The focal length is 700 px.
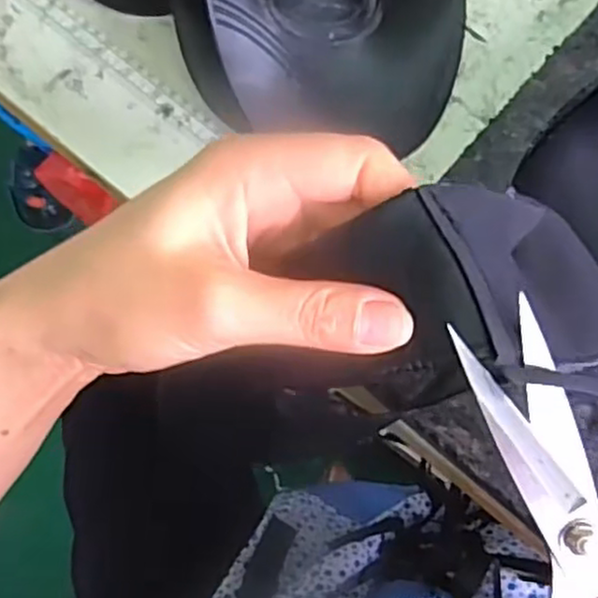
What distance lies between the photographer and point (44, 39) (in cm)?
48.2

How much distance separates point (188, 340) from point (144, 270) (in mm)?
24

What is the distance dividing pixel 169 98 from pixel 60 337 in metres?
0.284

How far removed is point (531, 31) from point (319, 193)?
32.4 cm

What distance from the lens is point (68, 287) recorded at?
212mm

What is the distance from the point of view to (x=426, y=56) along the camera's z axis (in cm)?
43.4

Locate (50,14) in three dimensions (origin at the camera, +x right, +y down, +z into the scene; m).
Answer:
(-0.169, -0.192, 0.488)

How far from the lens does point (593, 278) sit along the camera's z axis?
0.823 feet

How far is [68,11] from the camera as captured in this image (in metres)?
0.487

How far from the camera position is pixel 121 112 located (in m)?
0.459

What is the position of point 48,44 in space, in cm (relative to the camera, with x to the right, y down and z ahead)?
(-16.8, -16.9, 48.0)

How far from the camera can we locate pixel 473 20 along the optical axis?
1.542ft

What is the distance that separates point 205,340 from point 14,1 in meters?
0.397

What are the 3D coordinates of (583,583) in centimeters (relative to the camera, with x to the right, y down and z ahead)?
(8.6, 8.6, 20.4)

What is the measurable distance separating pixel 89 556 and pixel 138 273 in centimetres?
43.6

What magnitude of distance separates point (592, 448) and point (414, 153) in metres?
0.206

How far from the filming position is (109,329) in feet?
0.693

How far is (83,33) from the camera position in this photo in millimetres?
482
